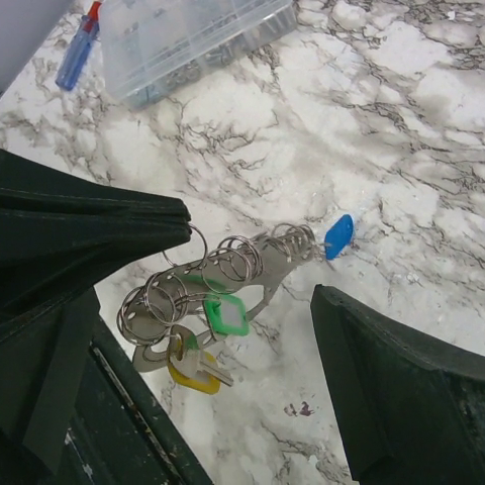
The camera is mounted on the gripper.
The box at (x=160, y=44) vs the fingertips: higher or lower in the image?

The box at (x=160, y=44) is higher in the image.

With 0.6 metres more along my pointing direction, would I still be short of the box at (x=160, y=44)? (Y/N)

N.

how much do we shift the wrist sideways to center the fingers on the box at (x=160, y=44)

Estimate: 5.0 centimetres left.

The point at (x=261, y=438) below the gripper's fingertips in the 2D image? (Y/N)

Y.

